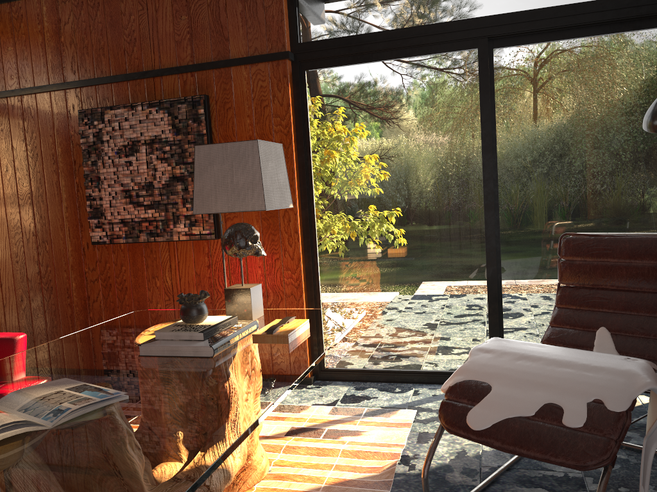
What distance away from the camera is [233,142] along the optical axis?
2.22 m

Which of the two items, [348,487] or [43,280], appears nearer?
[348,487]

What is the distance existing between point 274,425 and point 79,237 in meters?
1.94

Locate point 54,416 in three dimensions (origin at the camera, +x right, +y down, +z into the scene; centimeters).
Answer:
(-66, 41, 137)

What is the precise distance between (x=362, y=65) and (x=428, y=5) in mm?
475

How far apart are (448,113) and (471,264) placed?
85 centimetres

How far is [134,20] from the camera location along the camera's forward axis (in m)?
3.52

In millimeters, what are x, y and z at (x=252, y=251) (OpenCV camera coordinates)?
(-314, 23, 2352)

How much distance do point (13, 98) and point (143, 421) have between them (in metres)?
3.32

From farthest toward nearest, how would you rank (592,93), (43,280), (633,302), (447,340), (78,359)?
(43,280) > (447,340) > (592,93) > (633,302) > (78,359)

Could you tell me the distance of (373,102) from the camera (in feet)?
10.7

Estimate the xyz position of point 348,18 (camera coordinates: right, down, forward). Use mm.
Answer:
(115, -1299, 3241)

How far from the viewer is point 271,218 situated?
341 centimetres

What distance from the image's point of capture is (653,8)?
281 cm

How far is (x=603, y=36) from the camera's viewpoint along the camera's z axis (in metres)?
2.94

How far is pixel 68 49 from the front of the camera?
12.1 ft

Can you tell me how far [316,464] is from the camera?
2413 millimetres

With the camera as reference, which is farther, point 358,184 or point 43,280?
point 43,280

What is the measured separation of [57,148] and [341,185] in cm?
195

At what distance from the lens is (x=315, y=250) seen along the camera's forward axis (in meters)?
3.44

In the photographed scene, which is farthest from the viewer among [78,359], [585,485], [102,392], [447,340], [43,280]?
[43,280]

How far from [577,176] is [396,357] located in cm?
143

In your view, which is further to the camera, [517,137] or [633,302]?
[517,137]
